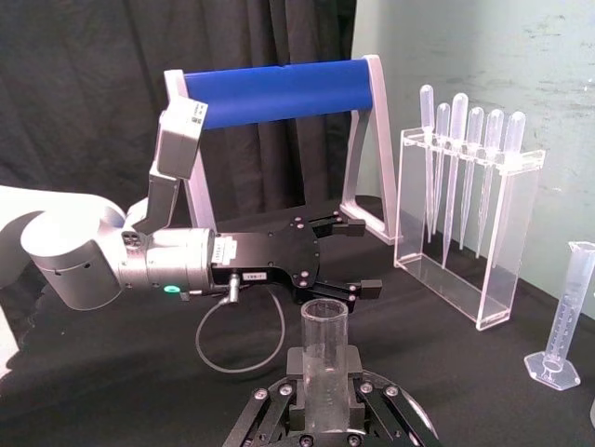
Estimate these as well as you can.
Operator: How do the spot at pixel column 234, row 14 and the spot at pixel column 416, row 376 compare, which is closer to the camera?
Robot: the spot at pixel column 416, row 376
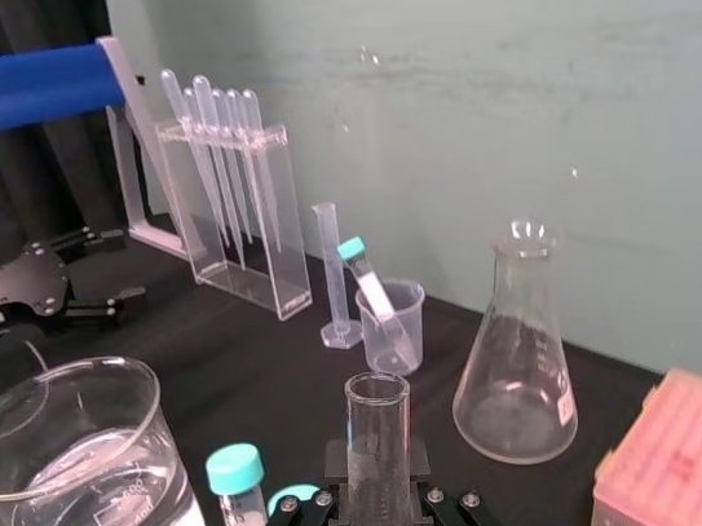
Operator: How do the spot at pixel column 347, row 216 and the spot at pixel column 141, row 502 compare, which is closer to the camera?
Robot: the spot at pixel column 141, row 502
